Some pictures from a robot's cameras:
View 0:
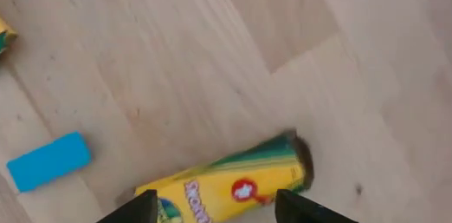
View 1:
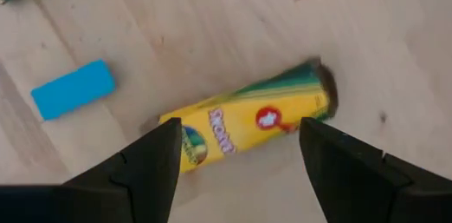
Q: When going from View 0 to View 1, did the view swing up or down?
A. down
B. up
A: A
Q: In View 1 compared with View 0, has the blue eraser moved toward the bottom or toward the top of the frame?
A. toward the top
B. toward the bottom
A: A
